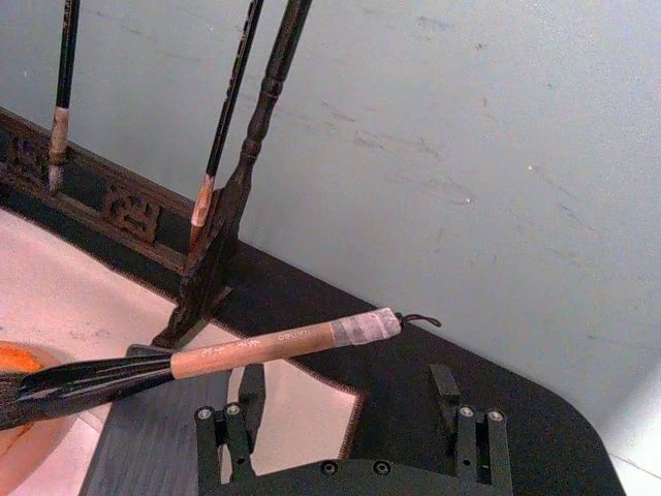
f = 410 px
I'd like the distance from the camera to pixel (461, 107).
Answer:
15.1 in
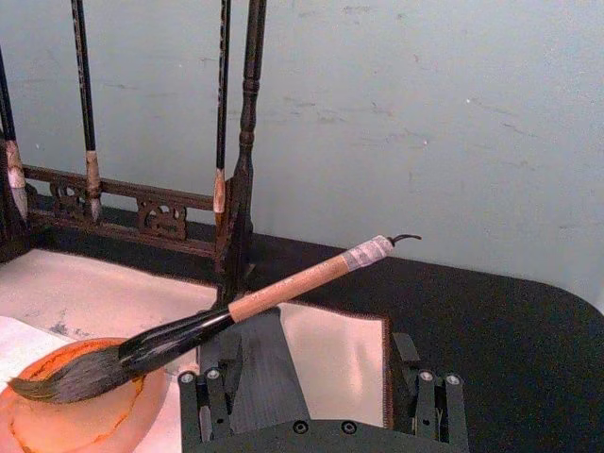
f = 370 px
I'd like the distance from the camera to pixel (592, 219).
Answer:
17.2 in
